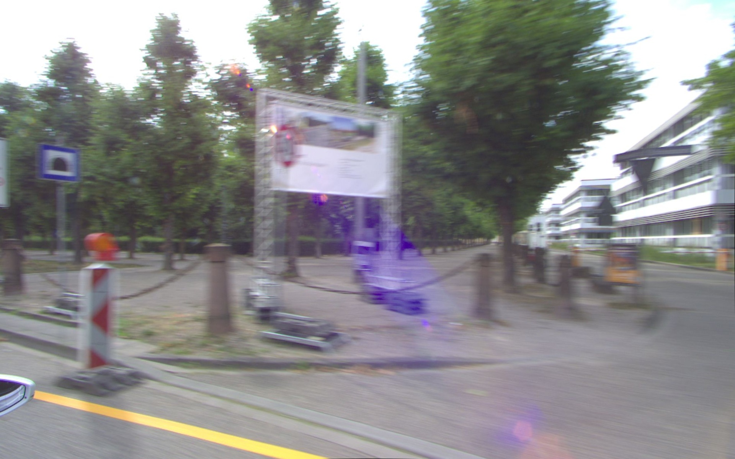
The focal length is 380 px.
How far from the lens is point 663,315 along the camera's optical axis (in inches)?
290

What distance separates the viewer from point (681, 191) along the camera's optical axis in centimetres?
2863

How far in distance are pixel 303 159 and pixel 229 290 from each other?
2810mm

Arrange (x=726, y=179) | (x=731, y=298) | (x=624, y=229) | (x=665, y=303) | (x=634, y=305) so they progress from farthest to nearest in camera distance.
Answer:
(x=624, y=229) → (x=726, y=179) → (x=731, y=298) → (x=665, y=303) → (x=634, y=305)

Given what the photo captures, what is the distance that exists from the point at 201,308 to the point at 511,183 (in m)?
7.52

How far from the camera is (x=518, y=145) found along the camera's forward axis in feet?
27.2

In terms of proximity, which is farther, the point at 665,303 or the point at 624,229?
the point at 624,229

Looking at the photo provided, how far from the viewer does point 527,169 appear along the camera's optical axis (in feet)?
27.5

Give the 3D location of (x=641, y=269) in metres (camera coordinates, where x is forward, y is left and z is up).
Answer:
(7.82, -5.69, -0.67)

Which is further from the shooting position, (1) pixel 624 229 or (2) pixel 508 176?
(1) pixel 624 229

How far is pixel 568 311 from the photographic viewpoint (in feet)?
22.7

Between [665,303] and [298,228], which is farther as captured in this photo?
[298,228]

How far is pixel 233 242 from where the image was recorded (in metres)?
40.0

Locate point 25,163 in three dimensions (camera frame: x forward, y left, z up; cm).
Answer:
(1642, 1495, 308)

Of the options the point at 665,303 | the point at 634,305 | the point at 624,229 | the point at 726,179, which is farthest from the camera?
the point at 624,229

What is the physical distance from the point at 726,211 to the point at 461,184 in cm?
2471

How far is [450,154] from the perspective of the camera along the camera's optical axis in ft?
29.6

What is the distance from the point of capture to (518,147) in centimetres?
826

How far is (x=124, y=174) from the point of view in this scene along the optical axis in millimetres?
14286

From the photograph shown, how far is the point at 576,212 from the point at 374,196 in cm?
7451

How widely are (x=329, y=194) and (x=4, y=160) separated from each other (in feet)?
37.3

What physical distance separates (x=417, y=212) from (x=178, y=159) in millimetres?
15168

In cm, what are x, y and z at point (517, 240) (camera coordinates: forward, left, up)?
(974, -387, -9)
